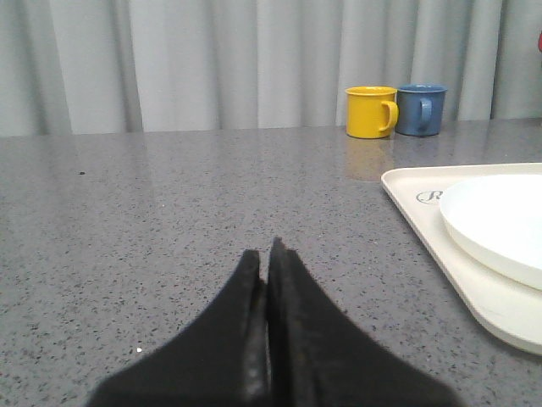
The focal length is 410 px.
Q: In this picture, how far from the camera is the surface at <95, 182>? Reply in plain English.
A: I'd say 49.1 centimetres.
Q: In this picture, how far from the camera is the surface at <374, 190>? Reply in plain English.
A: I'd say 43.6 centimetres.
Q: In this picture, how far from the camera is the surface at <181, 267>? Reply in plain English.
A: I'd say 30.6 centimetres.
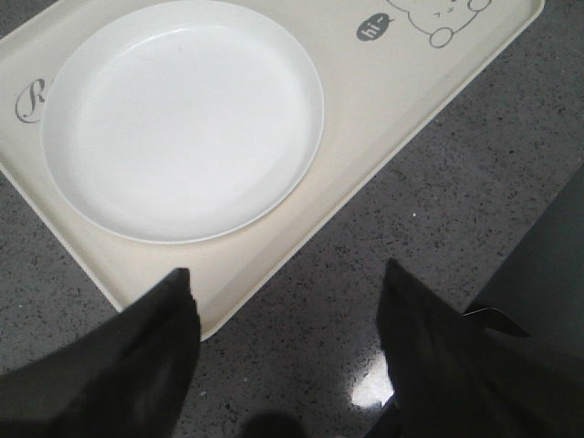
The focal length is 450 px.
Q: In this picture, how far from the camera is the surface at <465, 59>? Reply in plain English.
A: I'd say 32.7 centimetres.
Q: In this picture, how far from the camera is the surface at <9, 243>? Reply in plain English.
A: I'd say 28.6 centimetres.
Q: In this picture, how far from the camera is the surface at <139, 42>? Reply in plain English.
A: I'd say 33.3 centimetres.
